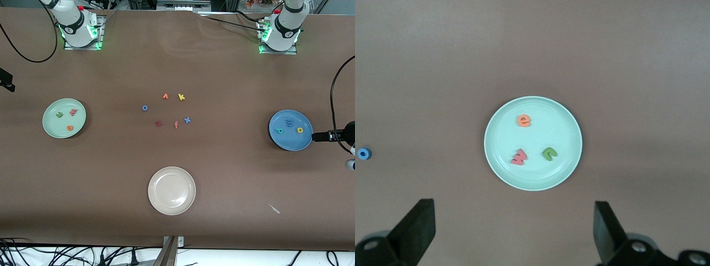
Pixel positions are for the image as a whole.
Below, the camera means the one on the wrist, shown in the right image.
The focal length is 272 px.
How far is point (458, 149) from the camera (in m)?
0.578
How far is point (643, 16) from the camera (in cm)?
52.6
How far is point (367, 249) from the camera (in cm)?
10.2
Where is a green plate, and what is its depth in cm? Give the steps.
Pixel: (533, 107)
Edges: (484, 143), (582, 143)
Apparent span = 582 - 484 = 98 px
Real span ≈ 19.9 cm
Depth = focal length * real span / apparent span = 272 * 19.9 / 98 = 55.2 cm
